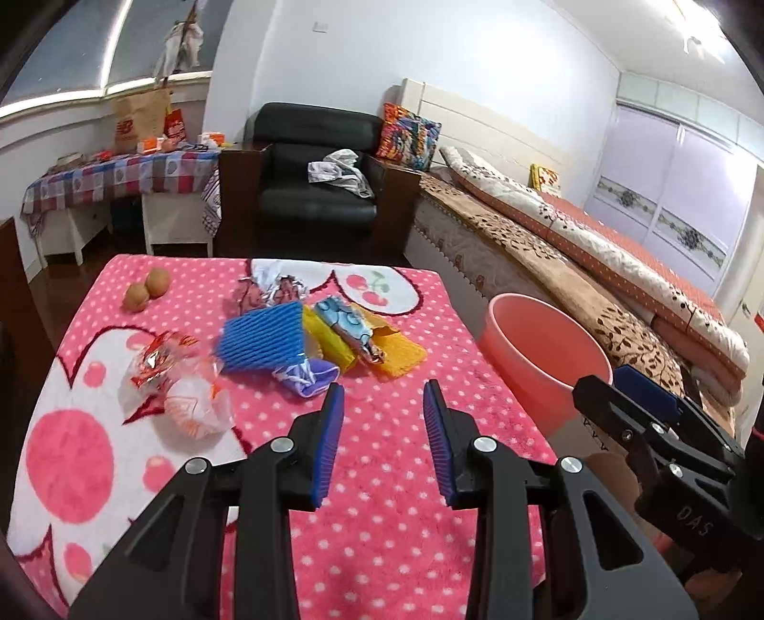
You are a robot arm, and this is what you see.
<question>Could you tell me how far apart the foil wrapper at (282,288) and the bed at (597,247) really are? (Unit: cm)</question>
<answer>They're about 93 centimetres apart.</answer>
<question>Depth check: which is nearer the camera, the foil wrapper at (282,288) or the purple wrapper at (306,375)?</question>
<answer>It looks like the purple wrapper is nearer.</answer>
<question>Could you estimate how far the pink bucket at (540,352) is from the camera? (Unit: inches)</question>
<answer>The depth is 19 inches.</answer>
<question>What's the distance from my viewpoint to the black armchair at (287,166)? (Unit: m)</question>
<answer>Roughly 1.35 metres.</answer>
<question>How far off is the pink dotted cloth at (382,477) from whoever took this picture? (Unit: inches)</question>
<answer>Depth: 8 inches.</answer>
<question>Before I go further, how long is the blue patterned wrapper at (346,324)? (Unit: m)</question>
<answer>Probably 0.09 metres.</answer>
